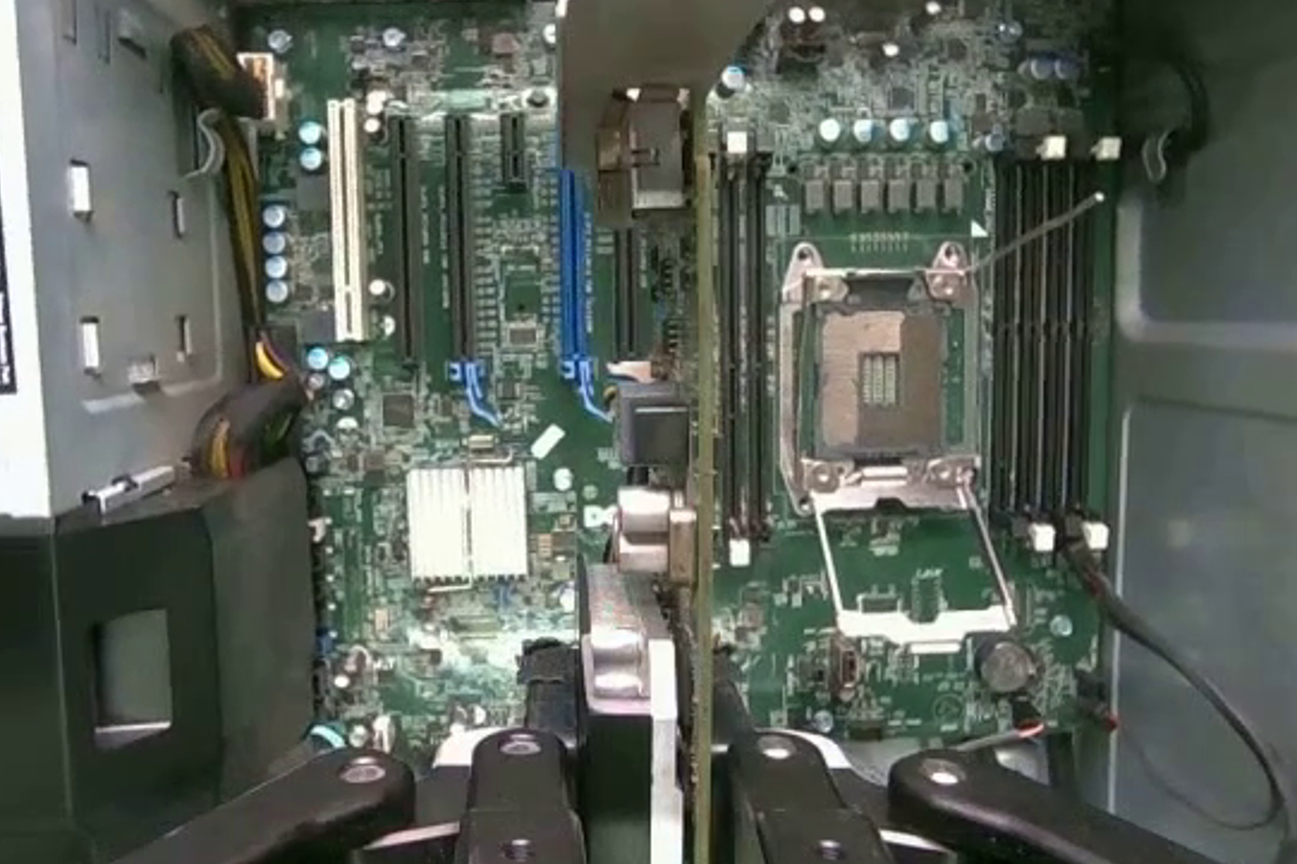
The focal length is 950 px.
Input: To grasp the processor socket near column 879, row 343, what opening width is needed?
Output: 7.7 cm.
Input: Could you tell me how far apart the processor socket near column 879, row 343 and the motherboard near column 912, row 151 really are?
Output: 7.3 cm.
